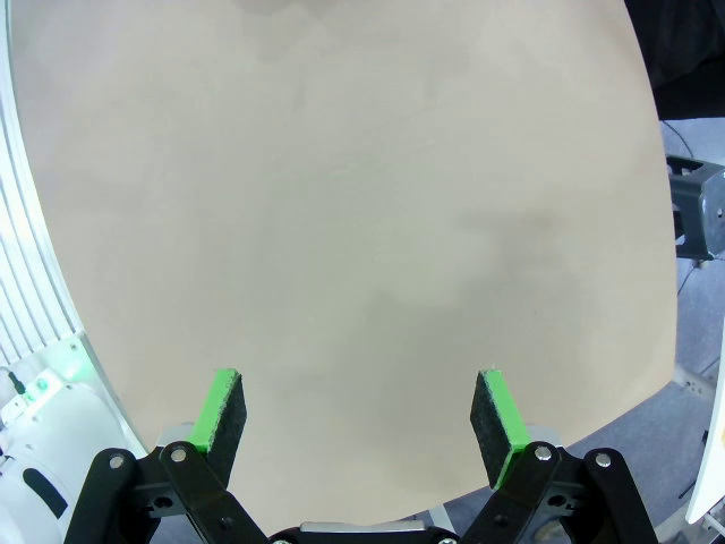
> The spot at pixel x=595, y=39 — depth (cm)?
Approximately 30.0 cm.
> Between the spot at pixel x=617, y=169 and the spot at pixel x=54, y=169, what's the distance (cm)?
Approximately 50.6 cm.
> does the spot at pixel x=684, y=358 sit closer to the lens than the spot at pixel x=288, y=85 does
Nope.
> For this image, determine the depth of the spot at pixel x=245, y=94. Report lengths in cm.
Approximately 27.4 cm.
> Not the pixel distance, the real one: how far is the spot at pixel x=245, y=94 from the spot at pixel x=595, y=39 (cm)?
Approximately 32.6 cm.
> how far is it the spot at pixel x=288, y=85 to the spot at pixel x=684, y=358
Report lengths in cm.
Approximately 203.8 cm.
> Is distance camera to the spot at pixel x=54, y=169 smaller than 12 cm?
Nope.
